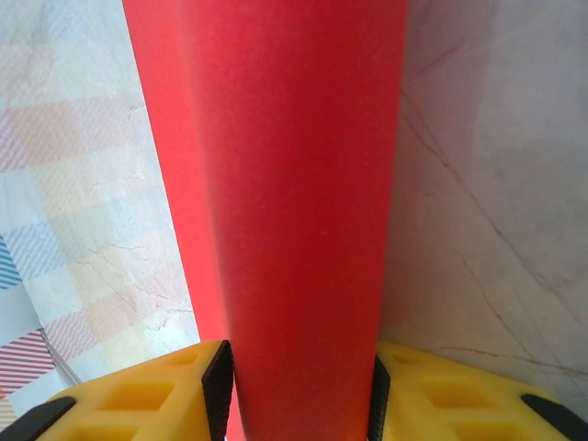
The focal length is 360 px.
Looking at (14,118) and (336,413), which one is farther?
(14,118)

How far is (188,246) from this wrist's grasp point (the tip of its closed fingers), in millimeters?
52

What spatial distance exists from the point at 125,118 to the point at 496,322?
135 millimetres

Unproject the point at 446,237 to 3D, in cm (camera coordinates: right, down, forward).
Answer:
(2.9, 0.3, 6.7)

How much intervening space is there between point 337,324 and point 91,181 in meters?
0.17

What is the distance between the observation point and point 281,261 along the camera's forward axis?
0.204 feet

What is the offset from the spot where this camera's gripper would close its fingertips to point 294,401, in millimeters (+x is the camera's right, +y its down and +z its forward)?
(-1, 2, -19)

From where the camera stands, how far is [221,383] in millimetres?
82

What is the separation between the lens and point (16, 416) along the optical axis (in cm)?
59.7

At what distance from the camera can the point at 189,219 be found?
0.11 meters

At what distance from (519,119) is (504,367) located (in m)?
0.05

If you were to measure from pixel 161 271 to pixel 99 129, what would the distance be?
0.221 feet

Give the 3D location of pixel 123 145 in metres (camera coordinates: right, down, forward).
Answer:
(-0.067, -0.031, 0.145)

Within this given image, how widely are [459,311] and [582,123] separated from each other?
0.04 meters

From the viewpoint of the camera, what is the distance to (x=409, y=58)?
6.0 cm

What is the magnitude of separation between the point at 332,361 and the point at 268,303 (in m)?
0.02

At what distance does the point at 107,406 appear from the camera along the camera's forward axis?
2.44 inches

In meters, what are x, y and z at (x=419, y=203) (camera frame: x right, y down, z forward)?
(0.025, -0.004, 0.069)

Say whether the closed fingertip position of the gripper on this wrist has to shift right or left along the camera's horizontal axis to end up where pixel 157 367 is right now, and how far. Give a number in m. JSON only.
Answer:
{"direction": "left", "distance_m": 0.029}

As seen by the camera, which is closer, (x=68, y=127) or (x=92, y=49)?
(x=92, y=49)

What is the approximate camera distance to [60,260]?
303 mm

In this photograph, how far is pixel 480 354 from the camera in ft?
0.23

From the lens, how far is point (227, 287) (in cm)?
6.9

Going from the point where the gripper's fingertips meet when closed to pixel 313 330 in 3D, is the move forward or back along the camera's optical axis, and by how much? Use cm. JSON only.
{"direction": "back", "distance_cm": 2.6}

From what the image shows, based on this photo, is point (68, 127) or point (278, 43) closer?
point (278, 43)

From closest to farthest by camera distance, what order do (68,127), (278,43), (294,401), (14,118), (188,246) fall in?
(278,43)
(294,401)
(188,246)
(68,127)
(14,118)

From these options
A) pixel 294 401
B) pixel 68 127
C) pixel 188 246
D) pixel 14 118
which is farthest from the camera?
pixel 14 118
